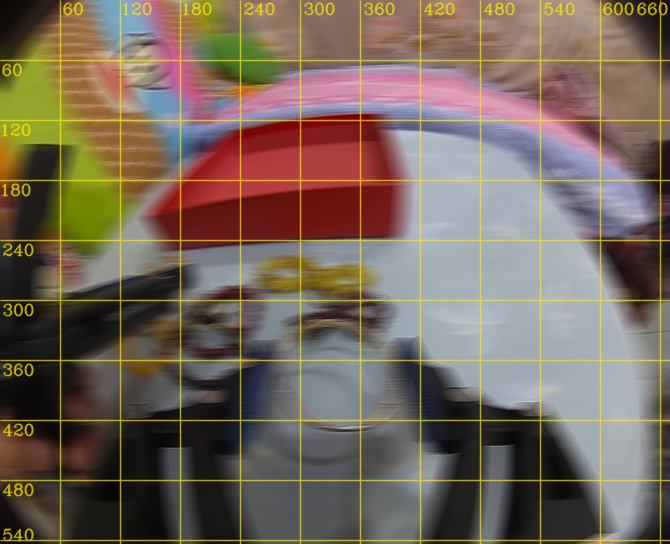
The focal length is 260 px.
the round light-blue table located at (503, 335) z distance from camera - 146mm.
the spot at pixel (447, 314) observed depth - 162mm.
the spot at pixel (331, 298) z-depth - 168mm.
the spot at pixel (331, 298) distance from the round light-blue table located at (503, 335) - 119mm.
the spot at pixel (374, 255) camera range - 203mm.
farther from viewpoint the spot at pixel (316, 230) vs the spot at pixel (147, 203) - The spot at pixel (147, 203).
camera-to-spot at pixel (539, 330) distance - 142mm.
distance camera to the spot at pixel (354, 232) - 210mm.
